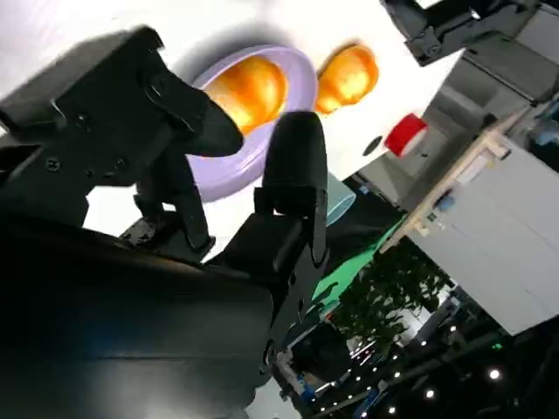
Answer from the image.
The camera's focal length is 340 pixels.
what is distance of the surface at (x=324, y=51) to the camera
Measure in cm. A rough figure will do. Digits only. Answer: 38
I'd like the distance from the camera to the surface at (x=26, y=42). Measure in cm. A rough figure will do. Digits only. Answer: 19
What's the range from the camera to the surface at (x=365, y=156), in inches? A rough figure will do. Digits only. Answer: 31
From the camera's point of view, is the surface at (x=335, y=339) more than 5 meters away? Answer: No
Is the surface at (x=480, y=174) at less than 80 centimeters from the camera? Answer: No
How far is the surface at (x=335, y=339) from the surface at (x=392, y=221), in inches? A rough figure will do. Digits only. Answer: 109
